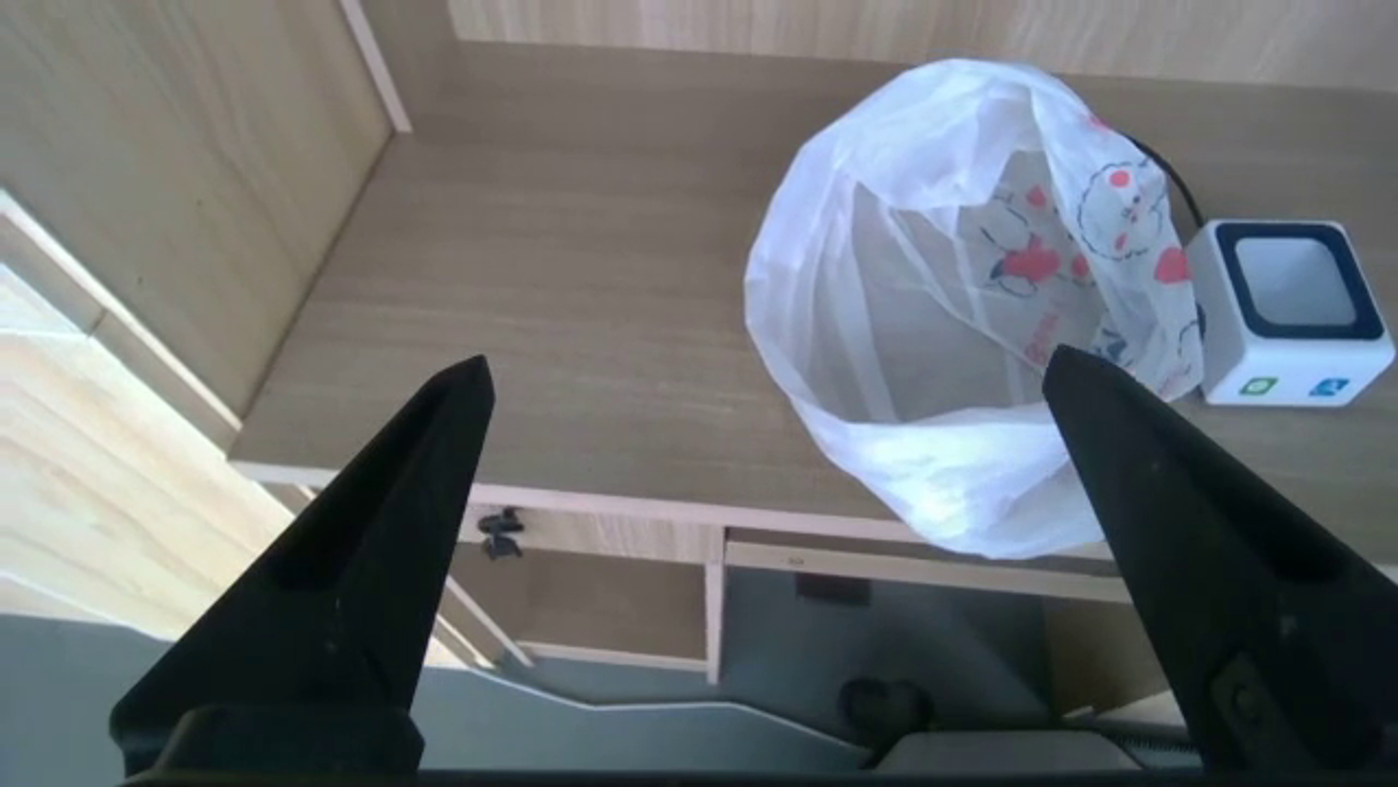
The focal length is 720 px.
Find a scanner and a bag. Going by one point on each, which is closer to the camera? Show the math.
Scanner: at (1294, 313), depth ≈ 44.5 cm
Bag: at (960, 285), depth ≈ 52.5 cm
Compare the depths: 44.5 < 52.5
Closer: scanner
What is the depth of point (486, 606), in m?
0.833
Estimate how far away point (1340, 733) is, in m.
0.069
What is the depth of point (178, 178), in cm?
39.6
